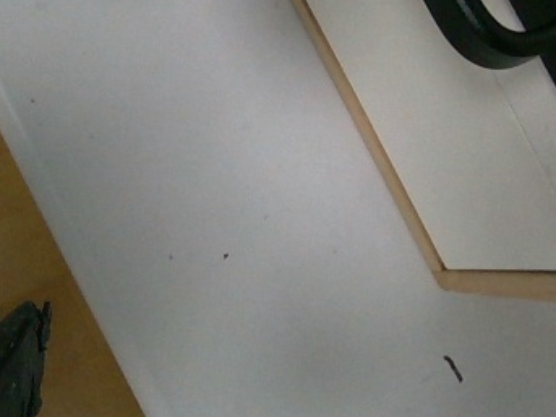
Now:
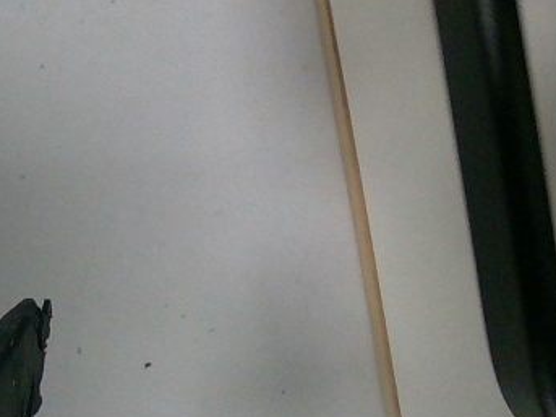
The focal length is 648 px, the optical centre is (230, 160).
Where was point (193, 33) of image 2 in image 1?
[187, 1]
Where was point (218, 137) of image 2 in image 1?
[227, 71]
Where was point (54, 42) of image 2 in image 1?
[88, 33]
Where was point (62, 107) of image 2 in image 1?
[107, 78]
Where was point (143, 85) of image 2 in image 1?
[161, 47]
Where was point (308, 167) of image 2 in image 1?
[301, 76]
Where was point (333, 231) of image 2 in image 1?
[334, 118]
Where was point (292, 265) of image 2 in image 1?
[312, 151]
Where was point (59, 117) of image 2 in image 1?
[106, 86]
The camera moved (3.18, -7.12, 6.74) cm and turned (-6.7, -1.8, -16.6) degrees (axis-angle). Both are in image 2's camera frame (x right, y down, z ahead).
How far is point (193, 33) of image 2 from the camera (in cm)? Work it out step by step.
Same point in image 1: (187, 1)
Lens distortion: small
With the camera's turn undone = (187, 1) rotated by (6.7, 1.8, 16.6) degrees = (266, -84)
Parallax in y = -84 - 33 = -117 px
Pixels from centre = -84 - 160 = -244 px
Depth = (focal length · move down - pixels from centre · move ahead) / parallax = (648 · (-7.12) - (-244) · 6.74) / (-117) = (-4613.76 - (-1644.56)) / (-117) = -2969.2 / (-117) = 25.4 cm
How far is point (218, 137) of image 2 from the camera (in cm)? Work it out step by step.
Same point in image 1: (227, 71)
Lens distortion: small
With the camera's turn undone = (227, 71) rotated by (6.7, 1.8, 16.6) degrees = (285, -1)
Parallax in y = -1 - 137 = -138 px
Pixels from centre = -1 - 160 = -161 px
Depth = (focal length · move down - pixels from centre · move ahead) / parallax = (648 · (-7.12) - (-161) · 6.74) / (-138) = (-4613.76 - (-1085.14)) / (-138) = -3528.62 / (-138) = 25.6 cm
